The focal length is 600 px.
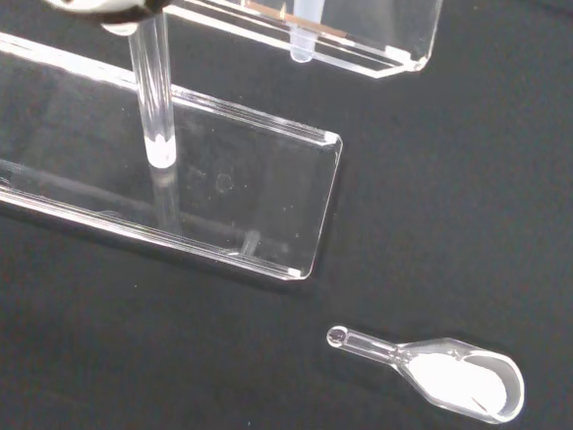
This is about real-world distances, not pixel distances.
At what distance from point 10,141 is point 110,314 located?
0.12m

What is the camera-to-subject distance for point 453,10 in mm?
431

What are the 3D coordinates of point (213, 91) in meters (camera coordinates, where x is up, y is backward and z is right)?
(0.077, -0.374, -0.045)

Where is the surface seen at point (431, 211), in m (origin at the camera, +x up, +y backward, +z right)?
(0.002, -0.366, 0.089)

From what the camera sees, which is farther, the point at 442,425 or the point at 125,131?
the point at 125,131

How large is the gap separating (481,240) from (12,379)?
26.7 centimetres

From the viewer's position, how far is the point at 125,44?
1.235ft

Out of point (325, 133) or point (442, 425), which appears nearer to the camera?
point (442, 425)

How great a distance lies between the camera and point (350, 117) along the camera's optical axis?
1.255 feet

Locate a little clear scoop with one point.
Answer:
(451,379)

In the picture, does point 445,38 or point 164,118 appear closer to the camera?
point 164,118

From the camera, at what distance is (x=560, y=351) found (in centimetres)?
34.4

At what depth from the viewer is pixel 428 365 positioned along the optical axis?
1.052 feet

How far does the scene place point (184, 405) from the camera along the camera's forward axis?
30.2 cm

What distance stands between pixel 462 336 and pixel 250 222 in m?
0.14

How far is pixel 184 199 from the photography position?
34.3 centimetres

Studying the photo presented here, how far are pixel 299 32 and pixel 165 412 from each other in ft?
0.68

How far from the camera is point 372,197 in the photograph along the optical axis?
36.3 cm
